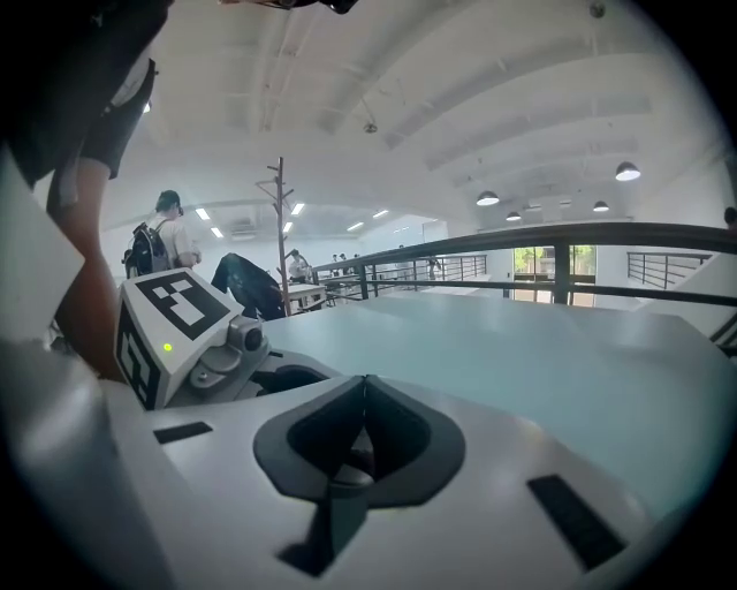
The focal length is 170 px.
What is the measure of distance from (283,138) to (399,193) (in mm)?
2813

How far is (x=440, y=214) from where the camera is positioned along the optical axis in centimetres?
476.7

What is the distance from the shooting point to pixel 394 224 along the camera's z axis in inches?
224.81

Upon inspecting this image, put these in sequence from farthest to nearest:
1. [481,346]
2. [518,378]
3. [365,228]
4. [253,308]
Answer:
1. [365,228]
2. [253,308]
3. [481,346]
4. [518,378]

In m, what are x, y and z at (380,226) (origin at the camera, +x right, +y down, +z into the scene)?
(0.414, -2.275, 5.925)

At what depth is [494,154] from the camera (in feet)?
9.787

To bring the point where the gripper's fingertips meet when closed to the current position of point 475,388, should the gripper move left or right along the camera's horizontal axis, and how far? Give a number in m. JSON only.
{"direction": "right", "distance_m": 0.161}

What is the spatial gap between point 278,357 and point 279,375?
0.064ft

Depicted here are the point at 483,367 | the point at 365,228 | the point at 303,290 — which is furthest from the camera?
the point at 365,228

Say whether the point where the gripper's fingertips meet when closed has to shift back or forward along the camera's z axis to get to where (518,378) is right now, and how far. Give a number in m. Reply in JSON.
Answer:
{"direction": "forward", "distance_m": 0.094}

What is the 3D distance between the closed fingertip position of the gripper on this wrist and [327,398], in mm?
34

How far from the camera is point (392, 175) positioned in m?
3.707

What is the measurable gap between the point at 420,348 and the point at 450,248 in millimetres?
706

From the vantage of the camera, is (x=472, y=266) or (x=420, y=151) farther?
(x=472, y=266)

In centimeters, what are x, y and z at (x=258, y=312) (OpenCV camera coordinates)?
(-106.4, 21.6, 150.0)

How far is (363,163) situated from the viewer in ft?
10.812

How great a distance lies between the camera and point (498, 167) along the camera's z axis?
10.985ft

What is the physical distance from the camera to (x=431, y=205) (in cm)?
451.2

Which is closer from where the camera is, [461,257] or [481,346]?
[481,346]

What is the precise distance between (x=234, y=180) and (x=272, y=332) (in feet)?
10.204

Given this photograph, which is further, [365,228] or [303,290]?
[365,228]

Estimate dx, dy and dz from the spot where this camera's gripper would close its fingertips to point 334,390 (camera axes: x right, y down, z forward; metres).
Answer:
(-0.011, 0.000, -0.023)

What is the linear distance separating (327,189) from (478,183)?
4.422 m

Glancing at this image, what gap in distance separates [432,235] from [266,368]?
584.8 centimetres

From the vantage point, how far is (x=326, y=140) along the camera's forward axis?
8.953 feet

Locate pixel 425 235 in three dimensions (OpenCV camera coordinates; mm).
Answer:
(1855, -1800, 5391)

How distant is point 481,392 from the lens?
19.8cm
